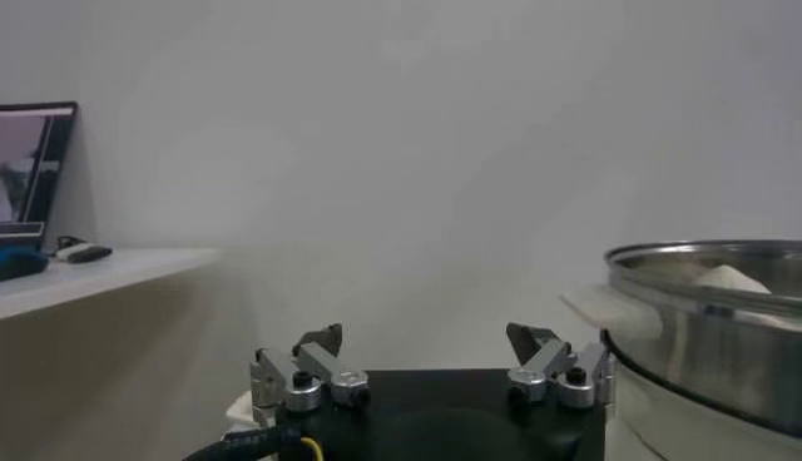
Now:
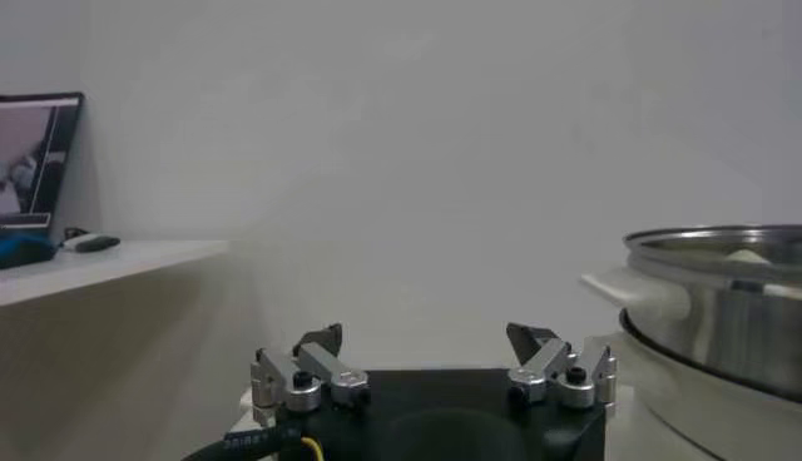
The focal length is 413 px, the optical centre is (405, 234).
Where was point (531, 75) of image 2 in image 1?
[522, 86]
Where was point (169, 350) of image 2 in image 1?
[163, 356]
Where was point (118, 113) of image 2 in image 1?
[112, 121]
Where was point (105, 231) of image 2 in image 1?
[98, 240]
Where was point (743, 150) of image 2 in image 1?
[731, 162]
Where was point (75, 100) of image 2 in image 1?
[69, 110]
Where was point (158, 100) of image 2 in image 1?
[152, 109]
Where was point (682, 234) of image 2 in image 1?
[663, 249]
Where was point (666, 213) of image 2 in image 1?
[654, 223]
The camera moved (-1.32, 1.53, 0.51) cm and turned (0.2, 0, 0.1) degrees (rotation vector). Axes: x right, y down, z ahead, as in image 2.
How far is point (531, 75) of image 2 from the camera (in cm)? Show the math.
Match in image 1: (522, 86)
Lens distortion: small
Without the rotation = (522, 86) rotated by (-0.2, 0, -0.1) degrees = (522, 87)
Shift in y = 87 - 75 = 12 px
Pixels from centre = 87 - 234 = -147 px
Depth = (focal length · move down - pixels from centre · move ahead) / shift = (413 · 1.53 - (-147) · 0.51) / 12 = (631.89 - (-74.97)) / 12 = 706.86 / 12 = 58.9 cm
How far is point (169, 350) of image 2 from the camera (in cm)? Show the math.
Match in image 1: (163, 356)
Lens distortion: small
Without the rotation = (163, 356) rotated by (-0.2, 0, -0.1) degrees = (163, 358)
Shift in y = 358 - 350 = 8 px, too small to triangulate
Estimated depth ≈ 68.7 cm
